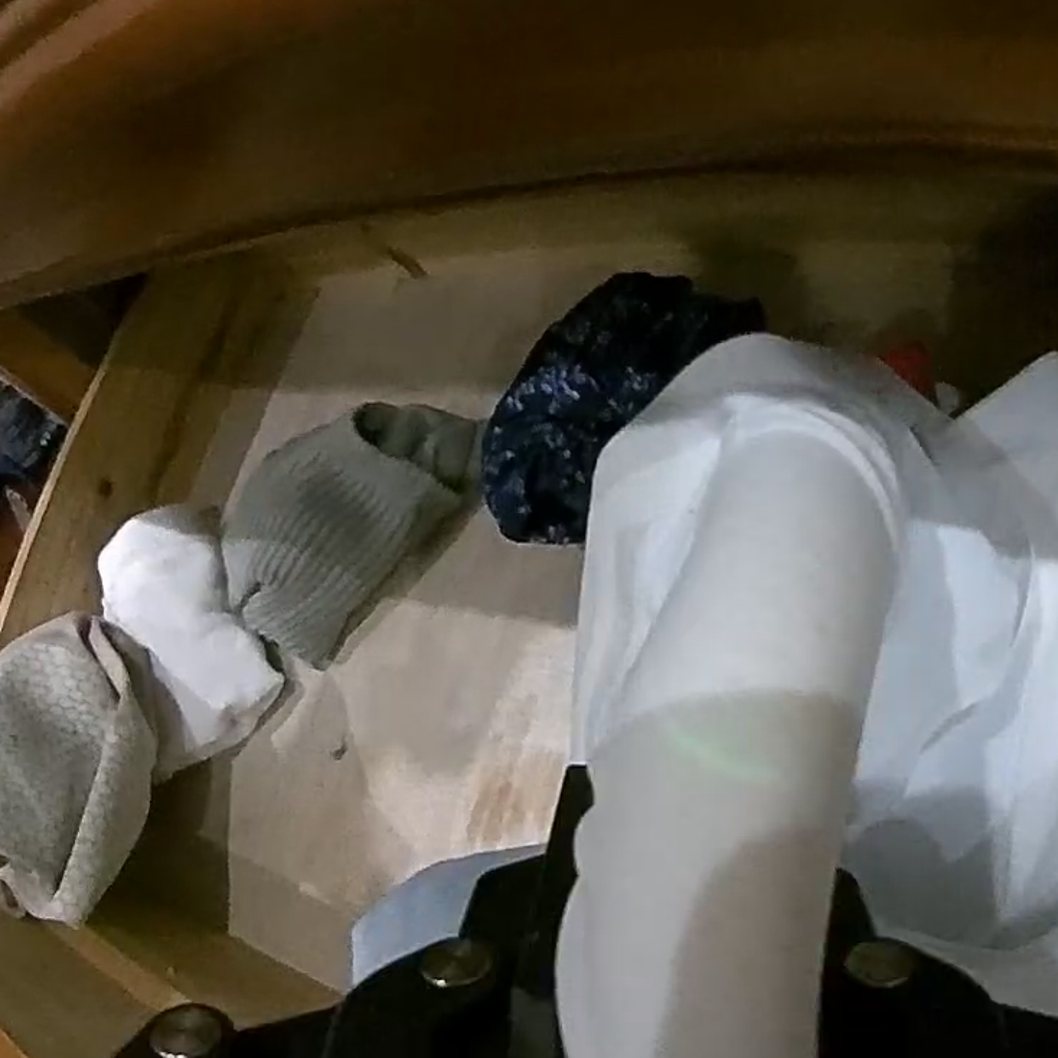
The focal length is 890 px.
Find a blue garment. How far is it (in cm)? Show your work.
Location: (608, 355)
Opposite edges: (494, 516), (692, 286)
Span in the image = sqrt((692 - 494)**2 + (516 - 286)**2) = 303 px
Physical span ~ 9.2 cm
Distance = focal length * physical span / span in the image = 890 * 9.2 / 303 = 27.0 cm
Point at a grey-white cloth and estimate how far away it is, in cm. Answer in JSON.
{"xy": [48, 745], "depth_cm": 21.1}
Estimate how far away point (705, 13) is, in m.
0.101
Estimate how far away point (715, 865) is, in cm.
8.2
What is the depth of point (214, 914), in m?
0.268
